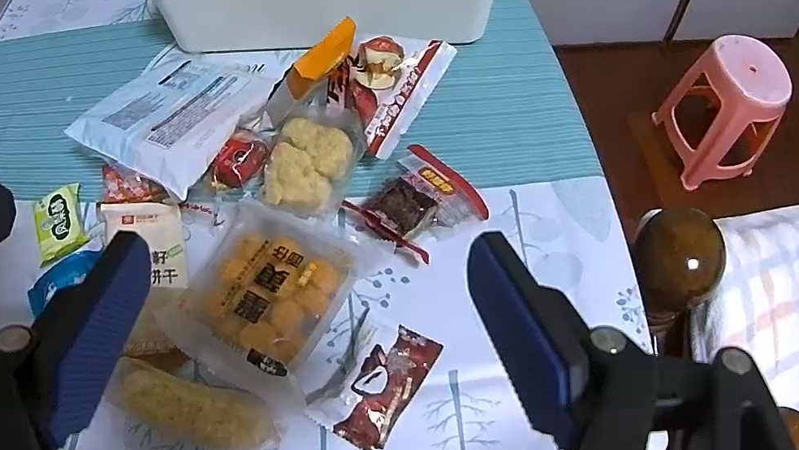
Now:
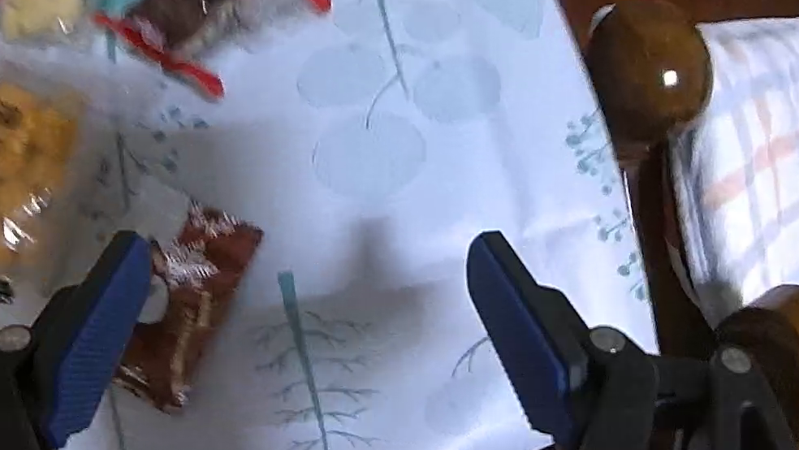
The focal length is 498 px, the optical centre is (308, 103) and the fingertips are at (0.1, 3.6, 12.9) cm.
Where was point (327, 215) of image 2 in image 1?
[480, 339]
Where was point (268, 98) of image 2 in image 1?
[449, 268]
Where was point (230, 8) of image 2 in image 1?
[434, 211]
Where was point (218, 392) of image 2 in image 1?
[402, 442]
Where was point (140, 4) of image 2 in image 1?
[377, 200]
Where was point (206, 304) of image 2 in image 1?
[409, 385]
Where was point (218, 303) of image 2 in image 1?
[414, 385]
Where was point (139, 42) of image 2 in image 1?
[378, 225]
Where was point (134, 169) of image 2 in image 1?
[358, 303]
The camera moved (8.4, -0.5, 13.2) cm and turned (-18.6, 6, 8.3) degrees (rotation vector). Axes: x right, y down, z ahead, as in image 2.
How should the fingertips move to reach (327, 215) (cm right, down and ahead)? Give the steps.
Match in image 1: (480, 339)
Lens distortion: too large to triangulate
Estimated depth ≈ 18.4 cm
Right of the camera = (x - centre x) * depth / focal length = (327 - 308) * 18.4 / 498 = 0.7 cm
Down from the camera = (y - centre y) * depth / focal length = (215 - 103) * 18.4 / 498 = 4.1 cm
From the fingertips = (right, down, depth) - fingertips = (0.7, 4.1, 18.4) - (0.1, 3.6, 12.9) = (0.6, 0.5, 5.5) cm
Between the fingers? no
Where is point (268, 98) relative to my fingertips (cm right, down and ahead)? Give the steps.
Match in image 1: (449, 268)
Lens distortion: too large to triangulate
Estimated depth ≈ 20.4 cm
Right of the camera = (x - centre x) * depth / focal length = (268 - 308) * 20.4 / 498 = -1.6 cm
Down from the camera = (y - centre y) * depth / focal length = (98 - 103) * 20.4 / 498 = -0.2 cm
From the fingertips = (right, down, depth) - fingertips = (-1.6, -0.2, 20.4) - (0.1, 3.6, 12.9) = (-1.7, -3.8, 7.5) cm
Between the fingers? no
